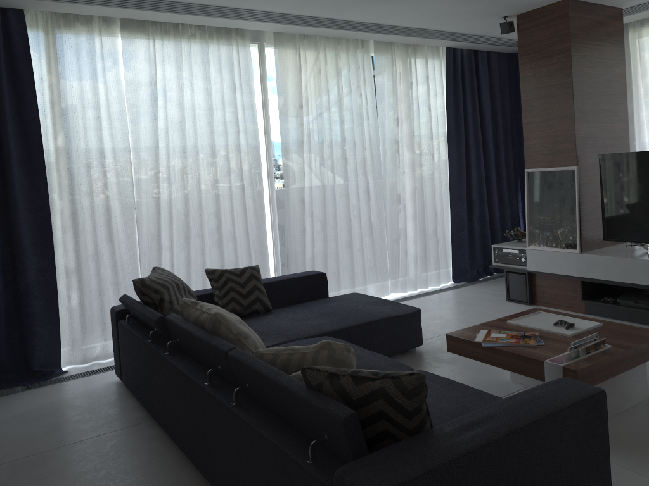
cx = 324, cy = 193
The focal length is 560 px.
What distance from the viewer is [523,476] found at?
1.64m

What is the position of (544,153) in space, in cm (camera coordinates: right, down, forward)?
(187, -34, 475)

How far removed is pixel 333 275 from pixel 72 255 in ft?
7.45

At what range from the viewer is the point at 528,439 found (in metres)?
1.65

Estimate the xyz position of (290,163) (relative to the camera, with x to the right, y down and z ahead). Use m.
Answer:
(-0.31, -0.27, 5.05)

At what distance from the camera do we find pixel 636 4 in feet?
15.7

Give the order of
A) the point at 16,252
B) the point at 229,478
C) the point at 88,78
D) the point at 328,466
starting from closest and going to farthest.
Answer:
the point at 328,466, the point at 229,478, the point at 16,252, the point at 88,78

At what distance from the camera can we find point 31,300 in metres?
3.85

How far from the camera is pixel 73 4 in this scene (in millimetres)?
3805

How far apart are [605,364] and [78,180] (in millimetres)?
3586

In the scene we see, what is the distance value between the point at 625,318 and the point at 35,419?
4.10m

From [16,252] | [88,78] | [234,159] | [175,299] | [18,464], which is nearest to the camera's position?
[18,464]

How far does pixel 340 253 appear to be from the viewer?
17.4 feet

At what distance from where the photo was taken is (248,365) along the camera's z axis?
6.78 feet

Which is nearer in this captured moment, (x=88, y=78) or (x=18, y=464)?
(x=18, y=464)

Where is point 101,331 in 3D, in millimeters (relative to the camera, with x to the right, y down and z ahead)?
(-1662, 1030, 4166)

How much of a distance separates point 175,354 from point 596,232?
3.56 m

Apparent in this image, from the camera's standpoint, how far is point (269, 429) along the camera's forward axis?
1.87 meters

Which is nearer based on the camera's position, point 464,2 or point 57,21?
point 57,21

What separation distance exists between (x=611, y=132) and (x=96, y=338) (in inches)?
177

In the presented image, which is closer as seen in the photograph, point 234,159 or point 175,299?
point 175,299

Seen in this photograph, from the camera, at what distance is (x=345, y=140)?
5278mm

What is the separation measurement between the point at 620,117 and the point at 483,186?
1.72 m
